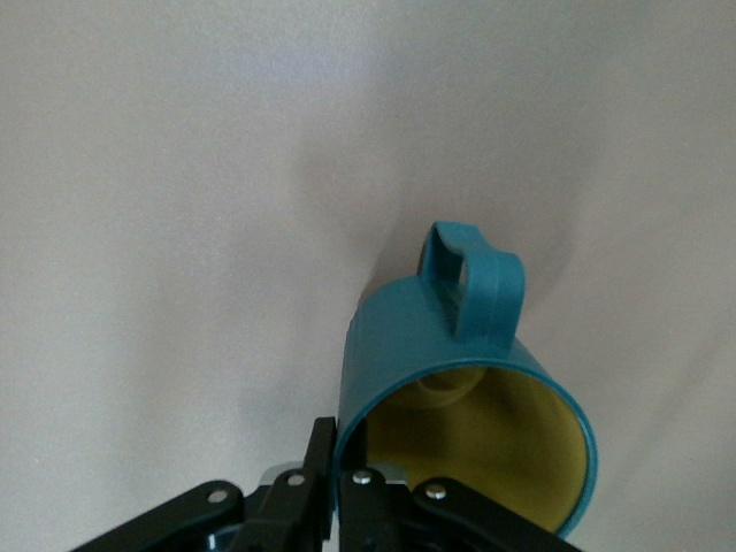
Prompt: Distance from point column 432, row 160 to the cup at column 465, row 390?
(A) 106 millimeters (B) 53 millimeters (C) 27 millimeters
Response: (A) 106 millimeters

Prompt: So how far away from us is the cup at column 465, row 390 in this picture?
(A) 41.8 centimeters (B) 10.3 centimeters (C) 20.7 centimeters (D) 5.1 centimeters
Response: (C) 20.7 centimeters

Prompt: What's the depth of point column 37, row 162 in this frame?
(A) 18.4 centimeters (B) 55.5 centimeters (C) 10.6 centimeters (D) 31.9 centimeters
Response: (A) 18.4 centimeters

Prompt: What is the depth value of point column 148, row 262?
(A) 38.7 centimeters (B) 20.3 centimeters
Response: (B) 20.3 centimeters

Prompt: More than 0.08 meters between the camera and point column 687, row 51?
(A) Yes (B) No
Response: (A) Yes

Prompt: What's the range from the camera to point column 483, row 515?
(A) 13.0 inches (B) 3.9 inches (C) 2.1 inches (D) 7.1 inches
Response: (B) 3.9 inches

